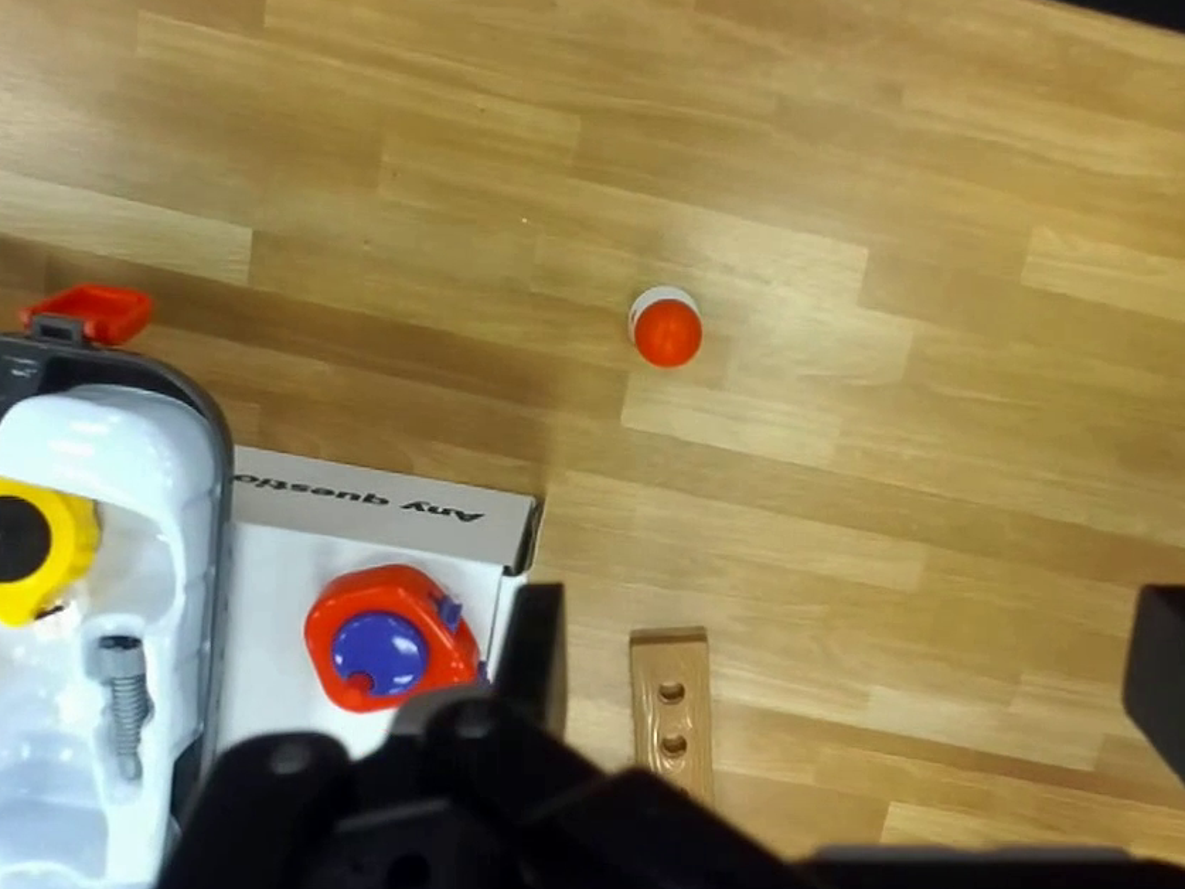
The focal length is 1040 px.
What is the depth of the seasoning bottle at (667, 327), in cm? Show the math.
Real span ≈ 3.1 cm
Edges: (629, 327), (702, 327)
Apparent span = 702 − 629 = 73 px
Depth = focal length × real span ÷ apparent span = 1040 × 3.1 ÷ 73 = 44.2 cm
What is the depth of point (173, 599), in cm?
37.1
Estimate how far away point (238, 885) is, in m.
0.089
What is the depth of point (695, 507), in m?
0.522
